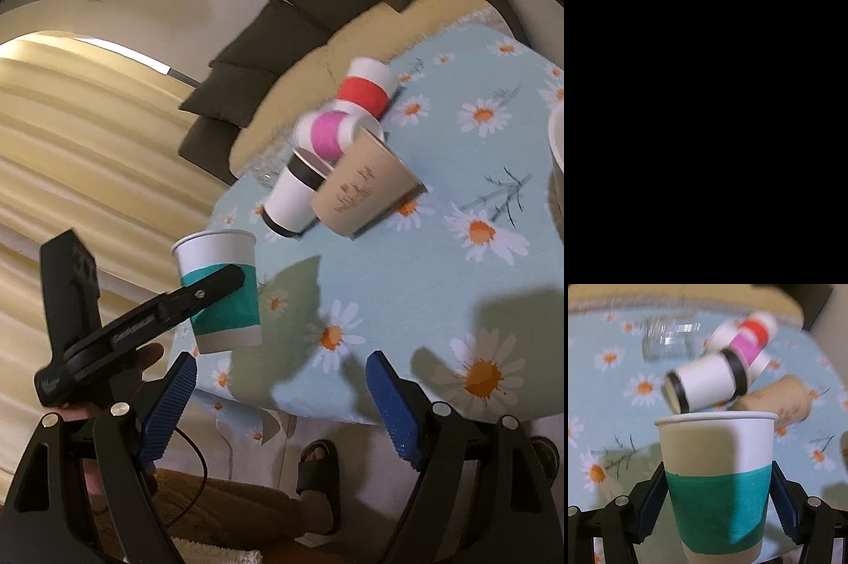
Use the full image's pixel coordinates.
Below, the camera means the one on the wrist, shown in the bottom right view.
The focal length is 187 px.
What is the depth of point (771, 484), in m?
0.099
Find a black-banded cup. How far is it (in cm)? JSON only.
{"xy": [707, 386], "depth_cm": 20.6}
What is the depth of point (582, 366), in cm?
23.8
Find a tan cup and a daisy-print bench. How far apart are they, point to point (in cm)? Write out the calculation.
Tan cup: at (776, 400), depth ≈ 21.2 cm
Daisy-print bench: at (568, 398), depth ≈ 20.3 cm
Gap in the image plane ≈ 28.6 cm
Depth gap = 21.2 − 20.3 = 0.9 cm
Distance = √(gap in the image plane² + depth gap²) = √(28.6² + 0.9²) = 28.6 cm
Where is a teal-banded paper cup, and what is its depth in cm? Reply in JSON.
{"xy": [717, 488], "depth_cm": 7.8}
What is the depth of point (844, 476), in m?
0.244
